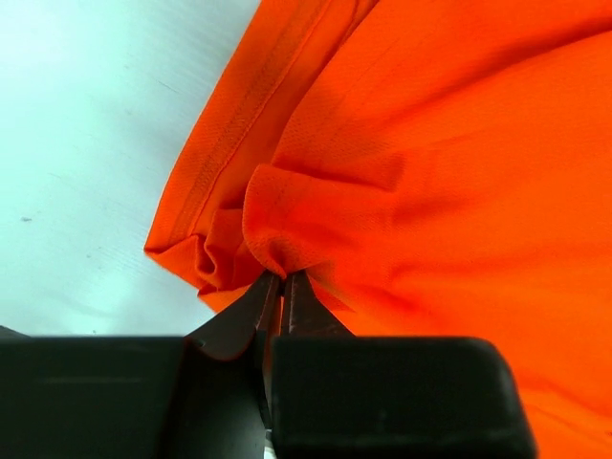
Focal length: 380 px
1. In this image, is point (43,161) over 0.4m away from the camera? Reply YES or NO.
NO
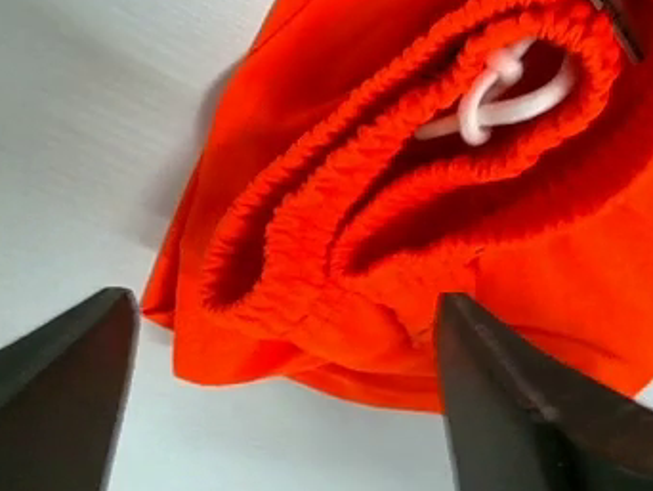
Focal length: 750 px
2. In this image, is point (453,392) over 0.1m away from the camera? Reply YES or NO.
YES
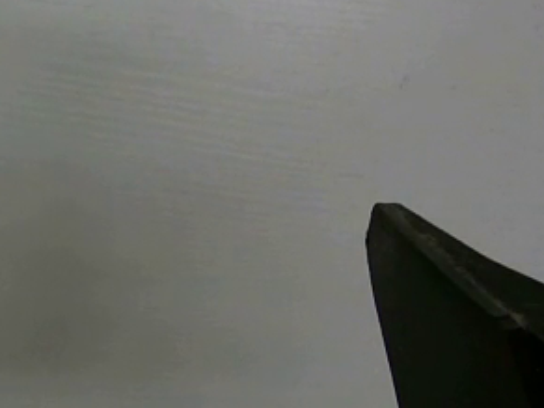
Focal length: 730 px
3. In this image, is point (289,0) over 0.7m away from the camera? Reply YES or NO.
NO
